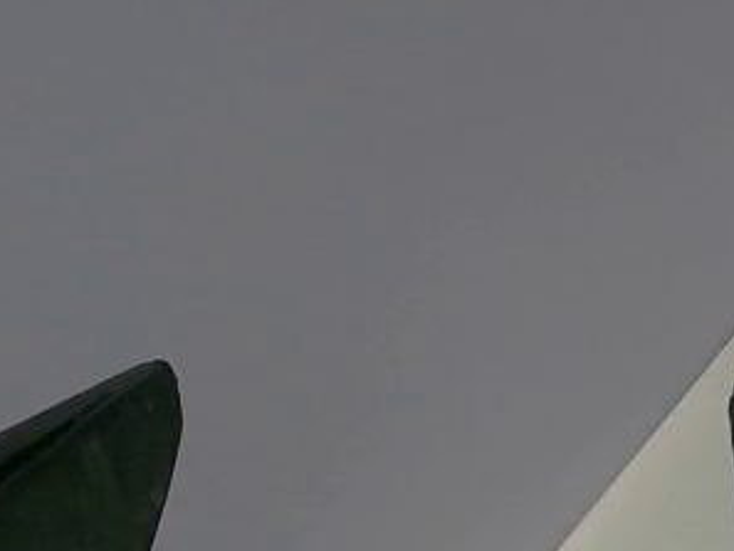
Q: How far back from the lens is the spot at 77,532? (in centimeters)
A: 12 centimeters.
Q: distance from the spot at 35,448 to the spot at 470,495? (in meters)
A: 0.79 meters.
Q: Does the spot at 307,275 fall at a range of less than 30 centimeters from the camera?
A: No.
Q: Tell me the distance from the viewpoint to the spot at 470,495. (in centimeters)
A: 87 centimeters.
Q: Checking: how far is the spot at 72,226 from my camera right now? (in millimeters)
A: 715 millimeters.
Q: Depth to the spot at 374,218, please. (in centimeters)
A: 74 centimeters.
